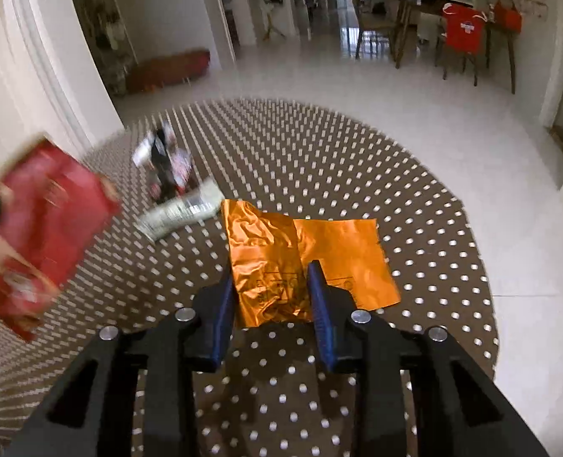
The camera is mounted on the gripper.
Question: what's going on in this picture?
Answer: a black gripper is reaching over a dark, white-dotted table toward a shiny orange wrapper, with some other packets nearby and a room with chairs behind.

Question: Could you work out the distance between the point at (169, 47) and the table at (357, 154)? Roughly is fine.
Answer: About 3.4 m.

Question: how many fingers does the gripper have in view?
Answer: two fingers

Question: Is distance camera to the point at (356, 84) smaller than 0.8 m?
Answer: Nope.

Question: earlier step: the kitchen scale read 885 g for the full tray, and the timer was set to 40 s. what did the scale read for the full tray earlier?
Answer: it read 885 g.

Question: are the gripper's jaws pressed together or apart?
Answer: they're apart, with a gap between the tips.

